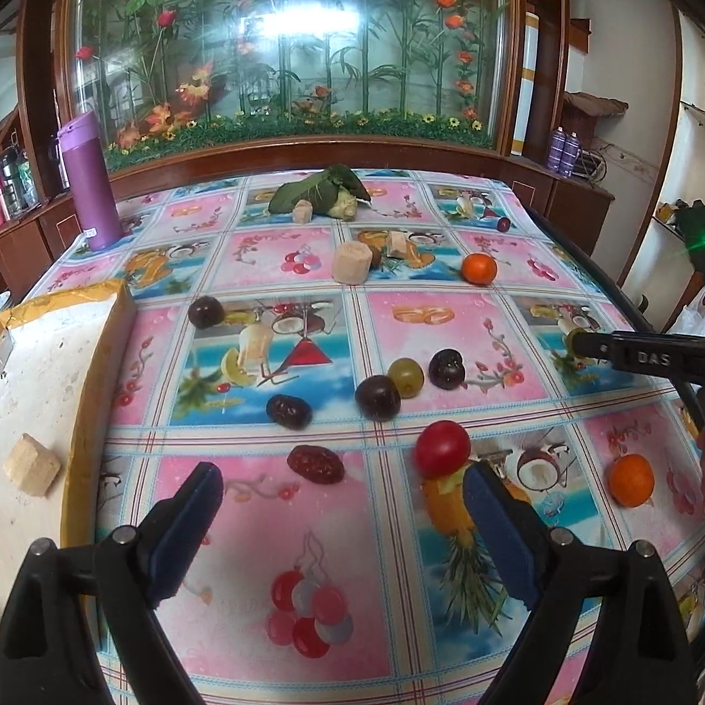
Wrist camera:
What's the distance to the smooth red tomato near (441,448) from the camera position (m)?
0.16
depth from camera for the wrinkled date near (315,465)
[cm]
16
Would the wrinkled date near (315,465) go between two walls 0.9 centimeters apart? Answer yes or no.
No
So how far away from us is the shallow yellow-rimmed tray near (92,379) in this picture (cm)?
17
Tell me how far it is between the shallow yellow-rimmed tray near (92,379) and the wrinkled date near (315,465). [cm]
15
